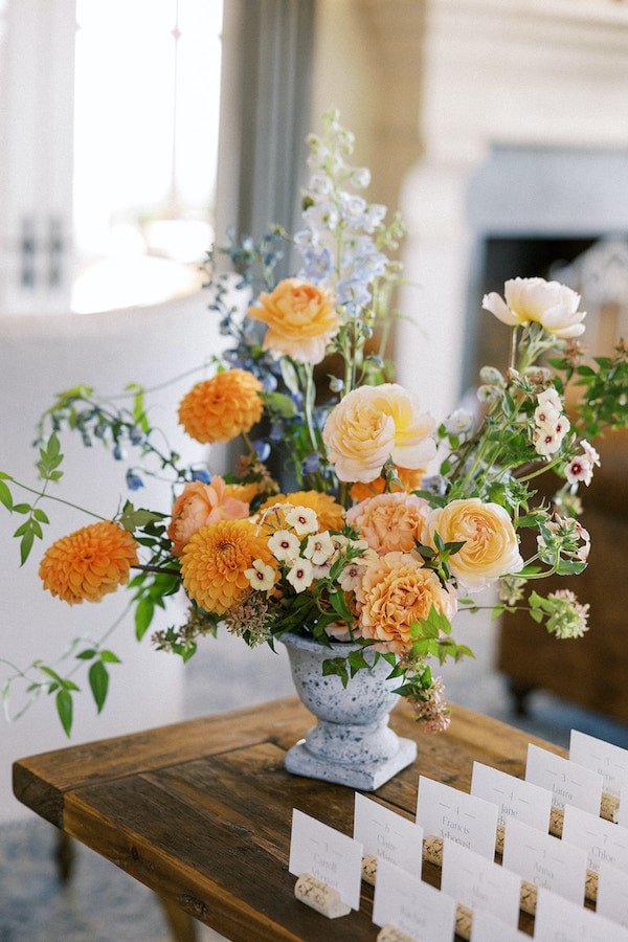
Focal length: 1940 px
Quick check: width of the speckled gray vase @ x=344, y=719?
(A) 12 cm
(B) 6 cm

(A) 12 cm

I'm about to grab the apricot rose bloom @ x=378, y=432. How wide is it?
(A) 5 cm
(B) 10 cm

(B) 10 cm

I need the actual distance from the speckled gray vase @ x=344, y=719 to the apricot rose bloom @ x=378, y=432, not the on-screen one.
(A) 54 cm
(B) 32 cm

(B) 32 cm

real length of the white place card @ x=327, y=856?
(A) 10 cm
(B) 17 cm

(A) 10 cm

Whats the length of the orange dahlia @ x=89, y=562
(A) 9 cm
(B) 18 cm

(A) 9 cm

